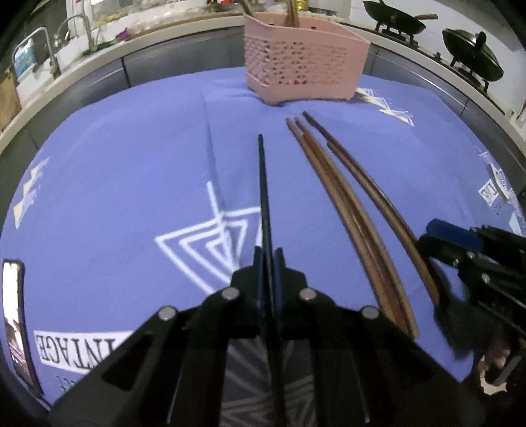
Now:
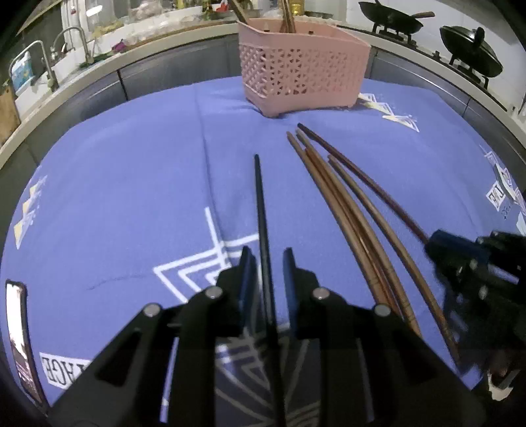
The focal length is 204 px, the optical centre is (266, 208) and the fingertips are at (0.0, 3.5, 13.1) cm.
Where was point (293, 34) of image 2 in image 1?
[297, 29]
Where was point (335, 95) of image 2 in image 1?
[334, 88]
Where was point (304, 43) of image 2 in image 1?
[307, 37]
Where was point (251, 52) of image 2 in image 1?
[256, 43]
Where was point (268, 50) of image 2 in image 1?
[272, 42]
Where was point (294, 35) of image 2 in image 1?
[297, 29]
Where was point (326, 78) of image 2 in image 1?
[326, 71]
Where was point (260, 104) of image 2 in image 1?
[262, 93]
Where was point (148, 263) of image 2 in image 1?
[150, 234]
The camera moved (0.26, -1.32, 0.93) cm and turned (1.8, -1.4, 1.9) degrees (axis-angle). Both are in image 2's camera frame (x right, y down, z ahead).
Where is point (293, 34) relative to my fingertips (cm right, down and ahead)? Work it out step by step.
In image 1: (297, 29)
Lens distortion: too large to triangulate
Depth by eye ≈ 14.7 cm
Right of the camera ≈ 2.8 cm
Down from the camera ≈ -17.4 cm
From the fingertips = (right, down, depth) - fingertips = (2.8, -17.4, 14.7) - (0.0, 3.5, 13.1) = (2.8, -20.9, 1.6) cm
Is that point where the fingertips would close? no
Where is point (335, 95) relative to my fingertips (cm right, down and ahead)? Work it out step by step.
In image 1: (334, 88)
Lens distortion: too large to triangulate
Depth by eye ≈ 23.2 cm
Right of the camera ≈ 9.4 cm
Down from the camera ≈ -15.2 cm
From the fingertips = (right, down, depth) - fingertips = (9.4, -15.2, 23.2) - (0.0, 3.5, 13.1) = (9.4, -18.7, 10.1) cm
Is that point where the fingertips would close? no
